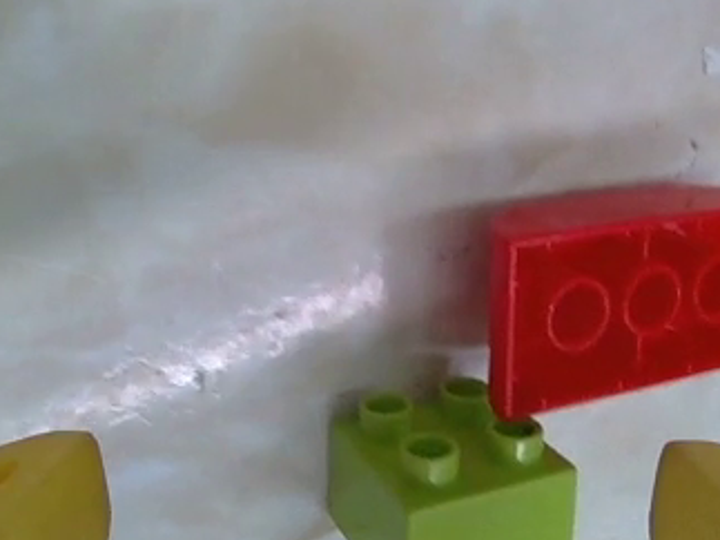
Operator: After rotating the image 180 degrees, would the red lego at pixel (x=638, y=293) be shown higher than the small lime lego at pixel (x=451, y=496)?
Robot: No
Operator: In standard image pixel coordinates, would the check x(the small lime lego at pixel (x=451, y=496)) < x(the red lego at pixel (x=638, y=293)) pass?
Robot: Yes
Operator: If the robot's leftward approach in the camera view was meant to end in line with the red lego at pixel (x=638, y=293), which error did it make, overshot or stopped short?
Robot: Overshot
